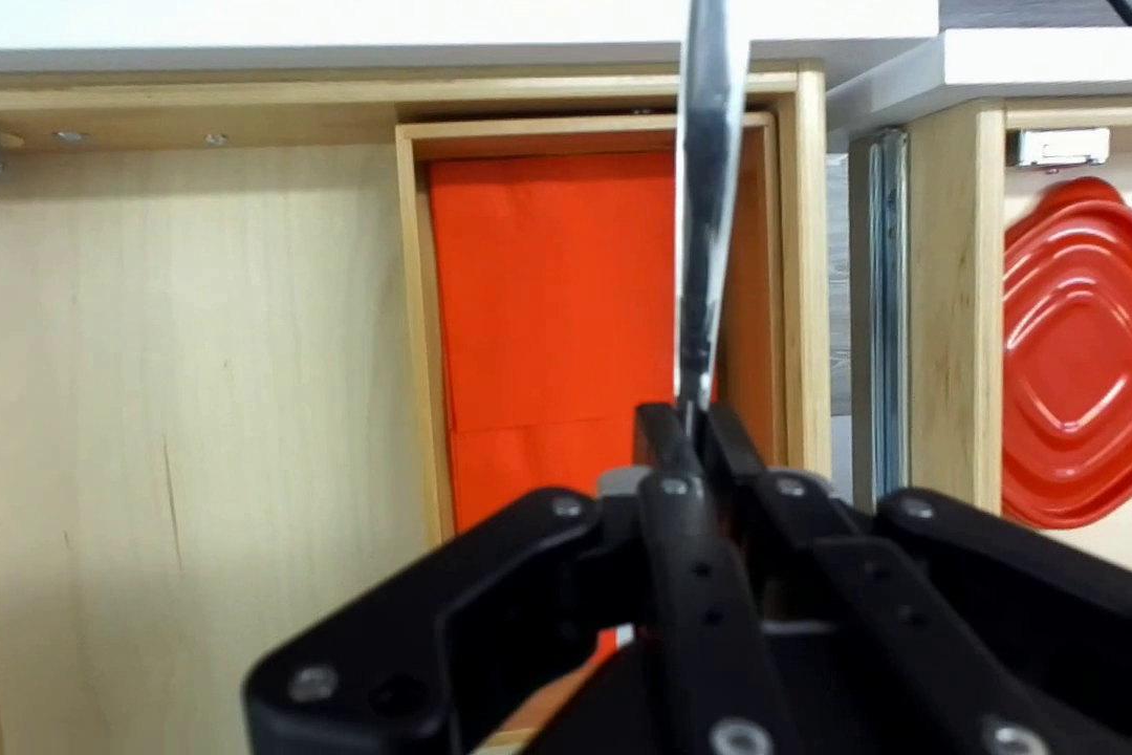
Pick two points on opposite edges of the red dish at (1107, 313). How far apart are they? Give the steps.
Physical span ≈ 17.4 cm
Edges: (1108, 512), (1111, 186)
Span in the image = √((1111 - 1108)² + (512 - 186)²) = 326 px
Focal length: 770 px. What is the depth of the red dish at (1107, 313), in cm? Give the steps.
Distance from the camera = focal length × physical span / span in the image = 770 × 17.4 / 326 = 41.1 cm
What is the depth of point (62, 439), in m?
0.343
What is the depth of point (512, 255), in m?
0.349
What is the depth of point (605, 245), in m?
0.355
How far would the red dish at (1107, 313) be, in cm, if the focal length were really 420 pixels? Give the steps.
Distance from the camera = focal length × physical span / span in the image = 420 × 17.4 / 326 = 22.4 cm
